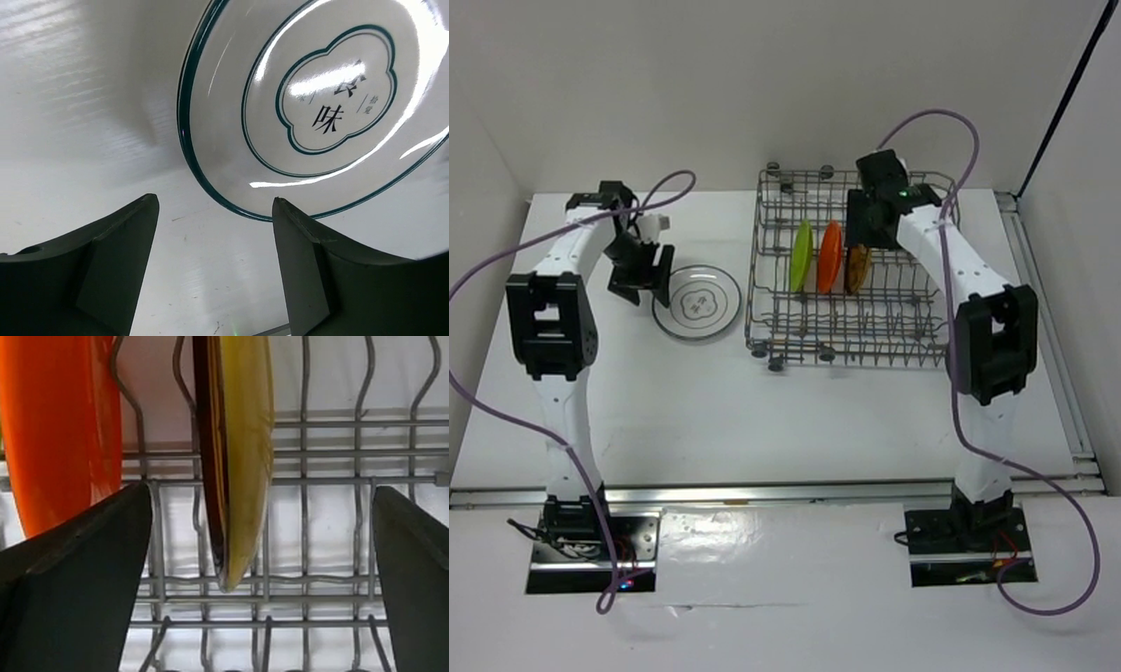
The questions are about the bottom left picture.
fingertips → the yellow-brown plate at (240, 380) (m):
0.033
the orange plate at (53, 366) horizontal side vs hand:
left
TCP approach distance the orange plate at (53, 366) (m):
0.031
